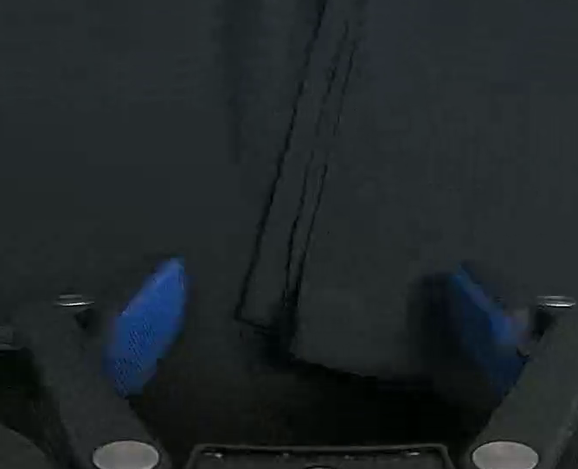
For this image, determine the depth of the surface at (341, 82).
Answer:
Approx. 20.5 centimetres
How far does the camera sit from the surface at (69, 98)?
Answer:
Approx. 19.1 centimetres
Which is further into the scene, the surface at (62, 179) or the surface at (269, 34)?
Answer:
The surface at (269, 34)
